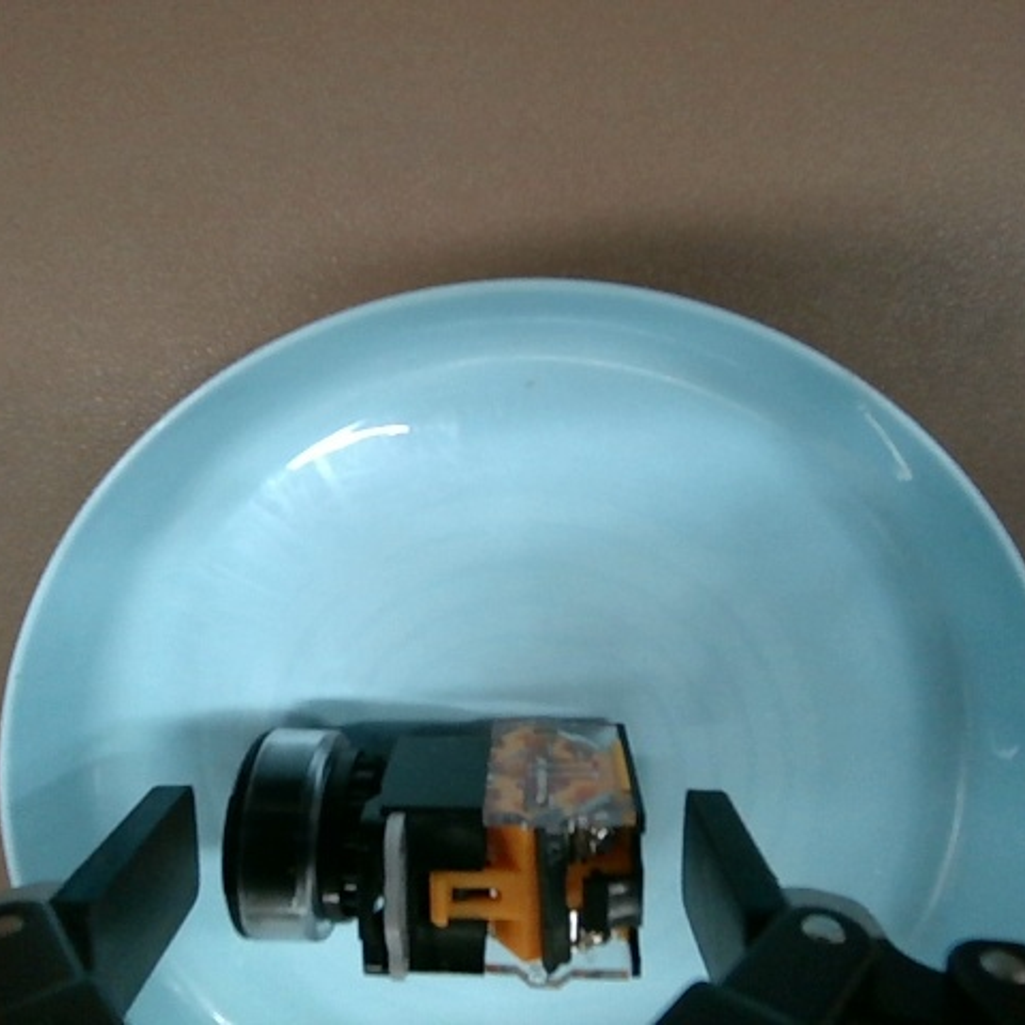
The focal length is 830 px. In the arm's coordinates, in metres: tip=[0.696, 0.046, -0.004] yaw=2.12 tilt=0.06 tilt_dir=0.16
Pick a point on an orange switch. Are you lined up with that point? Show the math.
Orange switch: pixel (481, 857)
Where the gripper would land: (439, 834)
Gap right in the image ≈ 0.010 m
Gap up in the image ≈ 0.016 m (as if seen from straight overhead; perspective puts the point's pixel below the landing spot)
Image right, in the arm's axes = (cos(yaw), sin(yaw)) = (cos(2.12), sin(2.12)) = (-0.522, 0.853)
Image up, in the arm's axes = (-sin(yaw), cos(yaw)) = (-0.853, -0.522)
Move = gap right · image right + gap up · image up = 0.010 · (-0.522, 0.853) + 0.016 · (-0.853, -0.522) = (-0.019, 0.000) m
Goal = tip + move = (0.696, 0.046) + (-0.019, 0.000) = (0.677, 0.046) m
Distance to move = √((-0.019)² + 0.000²) = 0.019 m
Lined up (within 0.02 m)? 0.019 < 0.02, so yes
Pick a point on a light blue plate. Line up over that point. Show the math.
Light blue plate: pixel (528, 472)
Where the gripper would land: (439, 834)
Gap right in the image ≈ 0.018 m
Gap up in the image ≈ 0.072 m
Image right, in the arm's axes = (cos(yaw), sin(yaw)) = (cos(2.12), sin(2.12)) = (-0.522, 0.853)
Image up, in the arm's axes = (-sin(yaw), cos(yaw)) = (-0.853, -0.522)
Move = gap right · image right + gap up · image up = 0.018 · (-0.522, 0.853) + 0.072 · (-0.853, -0.522) = (-0.071, -0.022) m
Goal = tip + move = (0.696, 0.046) + (-0.071, -0.022) = (0.625, 0.024) m
Distance to move = √((-0.071)² + (-0.022)²) = 0.074 m
Lined up before the move (within 0.02 m)? 0.074 ≥ 0.02, so no
